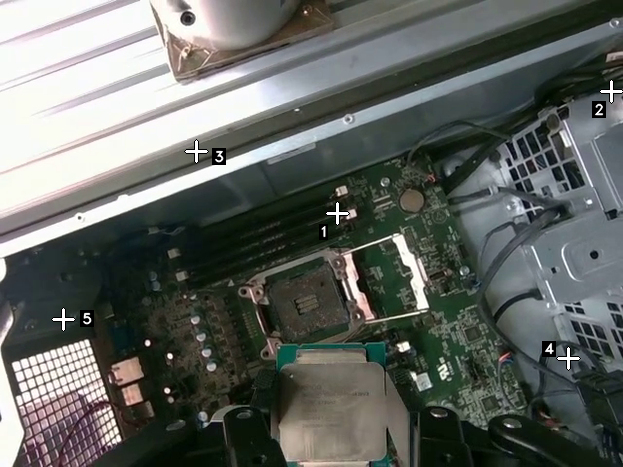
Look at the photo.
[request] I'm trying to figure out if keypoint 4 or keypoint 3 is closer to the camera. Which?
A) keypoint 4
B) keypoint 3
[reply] B)
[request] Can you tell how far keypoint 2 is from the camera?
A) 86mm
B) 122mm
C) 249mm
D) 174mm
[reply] C)
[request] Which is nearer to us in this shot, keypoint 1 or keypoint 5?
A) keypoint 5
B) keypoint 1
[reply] A)
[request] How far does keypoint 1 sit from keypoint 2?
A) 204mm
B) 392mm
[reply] A)
